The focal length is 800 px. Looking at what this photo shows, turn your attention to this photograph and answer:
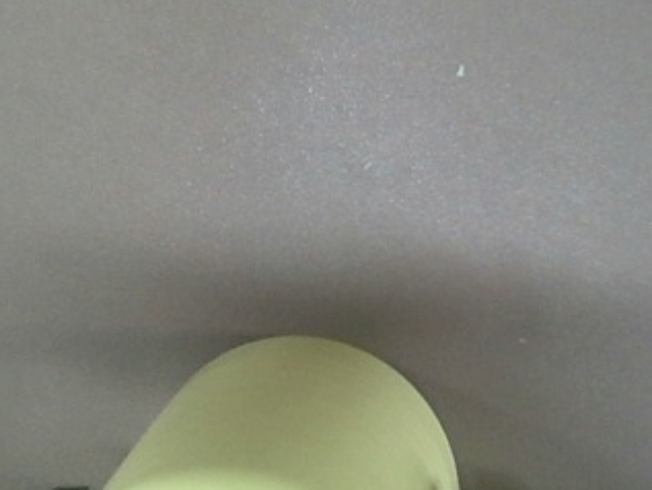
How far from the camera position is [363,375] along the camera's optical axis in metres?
0.172

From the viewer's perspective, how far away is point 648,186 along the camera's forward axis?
0.595ft

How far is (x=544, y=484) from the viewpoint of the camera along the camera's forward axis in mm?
184

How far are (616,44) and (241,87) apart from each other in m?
0.088

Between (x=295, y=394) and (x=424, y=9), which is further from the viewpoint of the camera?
(x=424, y=9)

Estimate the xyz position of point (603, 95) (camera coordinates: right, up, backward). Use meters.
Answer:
(0.064, 0.034, -0.182)

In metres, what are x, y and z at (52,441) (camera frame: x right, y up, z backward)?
(-0.067, -0.048, -0.195)

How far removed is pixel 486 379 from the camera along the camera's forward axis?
185 millimetres

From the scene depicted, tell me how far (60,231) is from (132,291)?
0.023m

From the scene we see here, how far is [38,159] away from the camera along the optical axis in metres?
0.195

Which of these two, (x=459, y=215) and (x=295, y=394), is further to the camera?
(x=459, y=215)

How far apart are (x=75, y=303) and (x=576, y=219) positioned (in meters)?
0.121

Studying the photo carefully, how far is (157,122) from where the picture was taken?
0.631 feet

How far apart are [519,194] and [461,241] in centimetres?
1.7

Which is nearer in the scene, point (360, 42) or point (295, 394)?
point (295, 394)

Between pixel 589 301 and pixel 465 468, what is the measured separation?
4.8cm

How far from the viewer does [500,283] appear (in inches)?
7.27

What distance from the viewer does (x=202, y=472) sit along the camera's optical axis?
118mm

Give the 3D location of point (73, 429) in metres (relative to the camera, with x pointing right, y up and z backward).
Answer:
(-0.062, -0.045, -0.195)

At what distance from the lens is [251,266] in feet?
0.625

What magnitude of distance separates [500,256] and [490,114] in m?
0.033
